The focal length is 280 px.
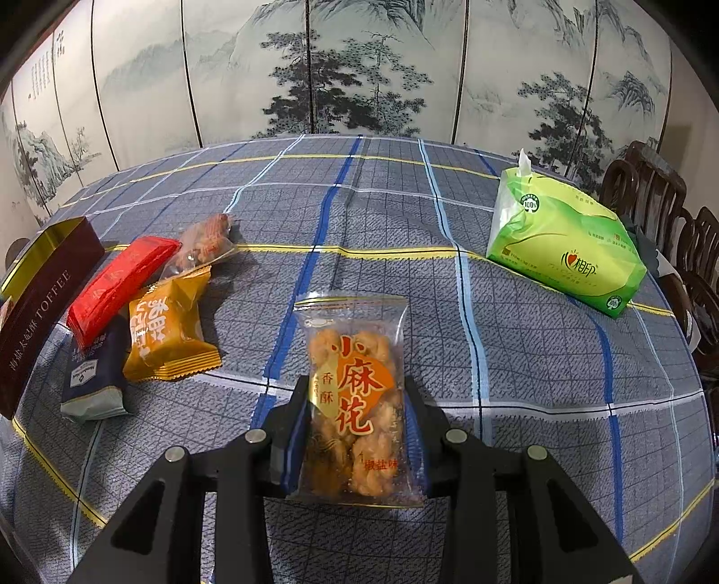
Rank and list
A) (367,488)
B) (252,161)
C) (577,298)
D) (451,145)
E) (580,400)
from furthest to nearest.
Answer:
(451,145) > (252,161) > (577,298) > (580,400) > (367,488)

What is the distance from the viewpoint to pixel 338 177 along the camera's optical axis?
0.281 meters

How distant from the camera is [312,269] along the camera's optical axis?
17.9 cm

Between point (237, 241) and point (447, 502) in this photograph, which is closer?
point (447, 502)

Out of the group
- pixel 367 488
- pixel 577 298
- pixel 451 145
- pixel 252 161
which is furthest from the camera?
pixel 451 145

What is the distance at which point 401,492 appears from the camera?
0.084 meters

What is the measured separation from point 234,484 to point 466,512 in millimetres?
57

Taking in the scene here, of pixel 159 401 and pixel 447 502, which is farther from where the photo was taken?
pixel 159 401

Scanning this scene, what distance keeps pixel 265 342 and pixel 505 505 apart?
0.482 ft

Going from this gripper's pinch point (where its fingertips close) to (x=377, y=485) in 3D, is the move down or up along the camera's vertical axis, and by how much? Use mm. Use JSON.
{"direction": "down", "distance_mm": 26}

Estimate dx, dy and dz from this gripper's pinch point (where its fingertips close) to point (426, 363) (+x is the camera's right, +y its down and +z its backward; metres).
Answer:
(0.035, -0.010, -0.006)

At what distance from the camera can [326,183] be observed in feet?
0.893

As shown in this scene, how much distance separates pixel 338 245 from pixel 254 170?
8.29 inches

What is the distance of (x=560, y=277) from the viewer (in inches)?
6.24

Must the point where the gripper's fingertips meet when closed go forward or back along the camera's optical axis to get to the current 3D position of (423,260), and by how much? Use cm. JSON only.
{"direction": "forward", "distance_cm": 5.1}

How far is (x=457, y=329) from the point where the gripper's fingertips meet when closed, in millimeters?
66

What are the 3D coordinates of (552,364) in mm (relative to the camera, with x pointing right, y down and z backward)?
(117, 31, -130)

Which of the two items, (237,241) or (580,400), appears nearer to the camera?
(580,400)

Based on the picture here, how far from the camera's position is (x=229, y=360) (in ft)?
0.446

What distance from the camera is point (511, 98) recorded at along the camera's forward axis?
612 millimetres

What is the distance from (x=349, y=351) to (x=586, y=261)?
17.4cm

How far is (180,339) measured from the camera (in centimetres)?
12.1

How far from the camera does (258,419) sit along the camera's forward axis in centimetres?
11.6

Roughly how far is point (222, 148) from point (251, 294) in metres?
0.427

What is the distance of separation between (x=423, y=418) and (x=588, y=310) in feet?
0.580

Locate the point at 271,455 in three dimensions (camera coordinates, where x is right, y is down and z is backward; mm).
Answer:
(-24, 43, -71)

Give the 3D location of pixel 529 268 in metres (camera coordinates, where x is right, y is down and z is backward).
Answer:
(0.127, -0.031, -0.170)
